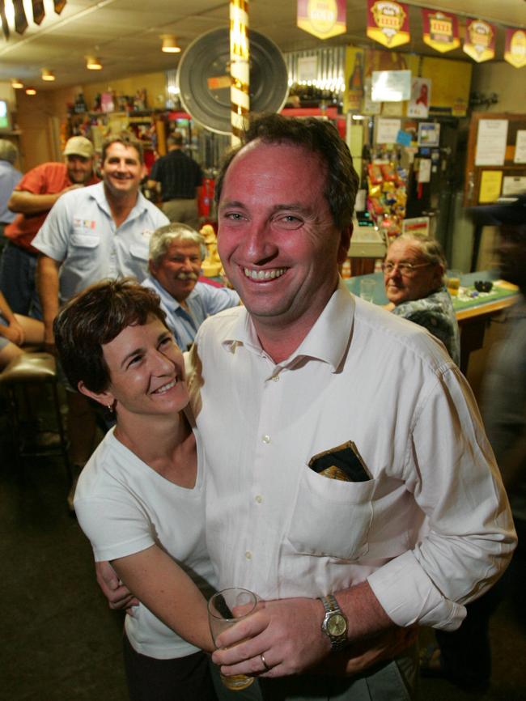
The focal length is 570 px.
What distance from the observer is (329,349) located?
1.13 metres

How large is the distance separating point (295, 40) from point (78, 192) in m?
5.29

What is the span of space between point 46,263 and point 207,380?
92.8 inches

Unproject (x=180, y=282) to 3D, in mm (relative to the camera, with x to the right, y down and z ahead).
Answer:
(-414, -344, 2861)

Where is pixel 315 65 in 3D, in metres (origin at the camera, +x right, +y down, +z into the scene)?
(0.64, -3.49, 6.97)

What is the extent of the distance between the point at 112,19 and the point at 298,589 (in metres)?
6.90

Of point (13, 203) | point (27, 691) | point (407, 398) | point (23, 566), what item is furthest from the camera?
point (13, 203)

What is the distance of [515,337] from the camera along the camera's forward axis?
1950 mm

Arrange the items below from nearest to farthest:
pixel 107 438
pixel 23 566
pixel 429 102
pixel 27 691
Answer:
pixel 107 438 → pixel 27 691 → pixel 23 566 → pixel 429 102

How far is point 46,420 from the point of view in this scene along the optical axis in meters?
4.57

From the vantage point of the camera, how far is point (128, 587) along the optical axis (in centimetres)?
126

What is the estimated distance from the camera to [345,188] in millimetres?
1194

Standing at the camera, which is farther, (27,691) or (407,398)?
(27,691)

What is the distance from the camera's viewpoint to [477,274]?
548 cm

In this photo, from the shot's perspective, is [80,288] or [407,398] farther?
[80,288]

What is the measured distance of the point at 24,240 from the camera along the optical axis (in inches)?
164

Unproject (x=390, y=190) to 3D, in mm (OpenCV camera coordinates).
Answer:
(1723, -2161, 7680)

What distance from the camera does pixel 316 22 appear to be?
4.13 metres

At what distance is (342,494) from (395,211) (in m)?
7.22

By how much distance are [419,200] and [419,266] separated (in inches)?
236

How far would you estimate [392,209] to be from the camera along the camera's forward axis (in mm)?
7754

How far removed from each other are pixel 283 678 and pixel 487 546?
0.56 m
